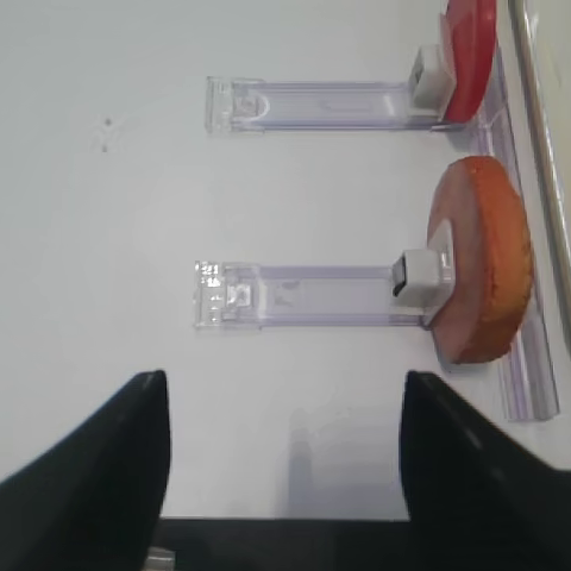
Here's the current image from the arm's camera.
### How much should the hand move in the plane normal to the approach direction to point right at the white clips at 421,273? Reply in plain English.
The in-plane displacement from the gripper axis to the white clips at 421,273 amounts to 0.067 metres to the right and 0.036 metres down.

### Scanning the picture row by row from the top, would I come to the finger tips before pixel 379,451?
Yes.

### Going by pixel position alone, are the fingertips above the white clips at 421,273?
No.

